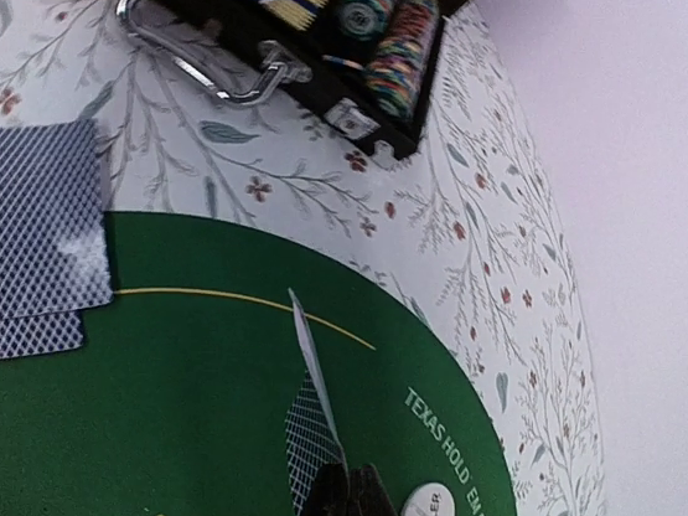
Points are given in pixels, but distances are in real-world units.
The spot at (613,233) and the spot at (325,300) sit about 0.38 metres from each other.
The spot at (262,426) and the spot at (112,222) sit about 0.11 metres from each other.
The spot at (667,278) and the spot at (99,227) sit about 0.50 metres from each other.
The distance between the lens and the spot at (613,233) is 0.42 metres.
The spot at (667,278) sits 0.37 metres from the camera.
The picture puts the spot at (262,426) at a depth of 0.18 metres.
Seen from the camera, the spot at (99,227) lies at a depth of 0.15 metres.
